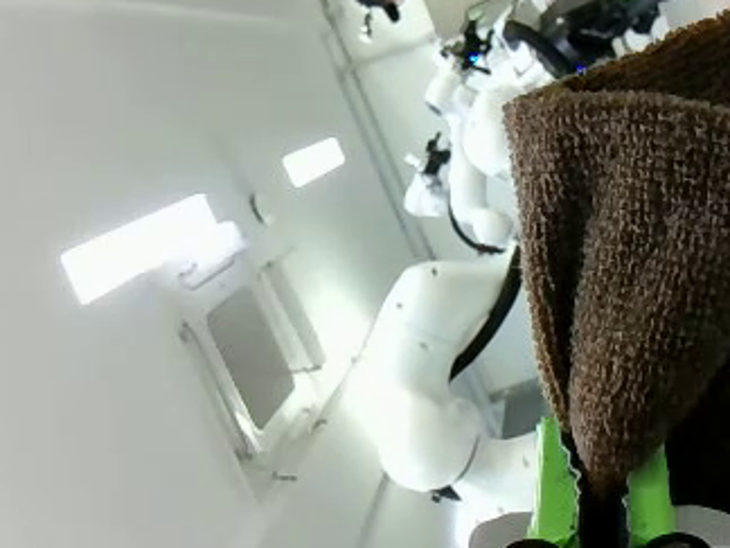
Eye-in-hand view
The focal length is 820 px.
Q1. Range to the point at [152, 98]?
A1. Approx. 11.0 feet

Q2. How far off is the point at [192, 242] from the point at [82, 177]?
A2. Approx. 2.1 feet

Q3. Of the point at [726, 240] and the point at [147, 355], which has the smaller depth?
A3. The point at [726, 240]

Q4. What's the depth to the point at [82, 177]?
A4. Approx. 8.9 feet

Q5. What depth does the camera see the point at [154, 400] at?
A5. Approx. 8.7 feet

Q6. In terms of distance to the camera, which is greater: the point at [192, 242] or the point at [21, 10]?
A6. The point at [192, 242]

